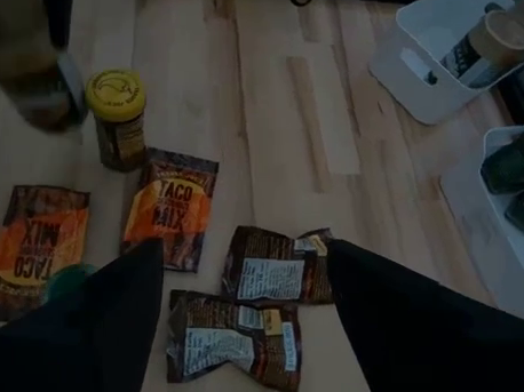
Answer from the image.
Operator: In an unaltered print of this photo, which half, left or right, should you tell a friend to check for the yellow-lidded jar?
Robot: Left.
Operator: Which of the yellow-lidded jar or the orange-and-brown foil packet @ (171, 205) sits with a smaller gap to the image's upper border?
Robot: The yellow-lidded jar.
